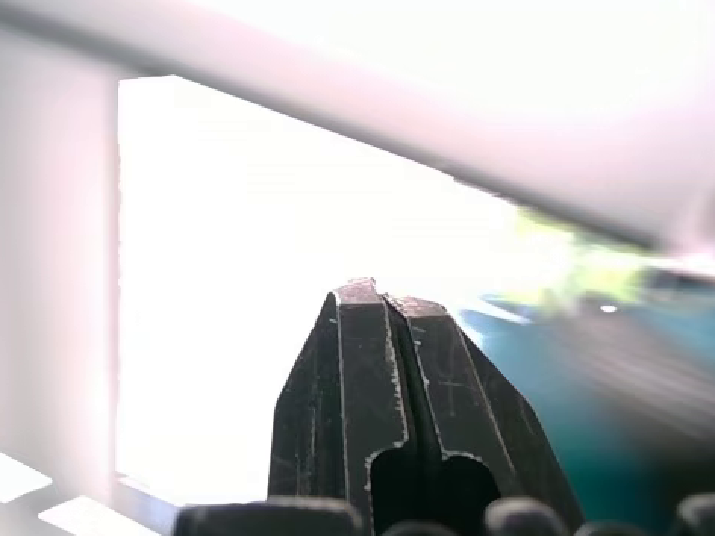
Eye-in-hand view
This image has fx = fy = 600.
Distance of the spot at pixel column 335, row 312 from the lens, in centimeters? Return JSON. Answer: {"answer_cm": 8.1}
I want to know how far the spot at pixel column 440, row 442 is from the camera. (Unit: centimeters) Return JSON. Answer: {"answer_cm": 6.4}
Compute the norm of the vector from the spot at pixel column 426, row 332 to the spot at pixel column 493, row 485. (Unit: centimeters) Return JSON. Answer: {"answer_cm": 2.2}
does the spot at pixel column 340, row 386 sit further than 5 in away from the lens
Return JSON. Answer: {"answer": false}
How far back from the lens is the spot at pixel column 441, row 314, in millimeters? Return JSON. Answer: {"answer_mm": 82}
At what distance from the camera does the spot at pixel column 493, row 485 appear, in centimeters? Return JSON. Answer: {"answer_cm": 6.1}
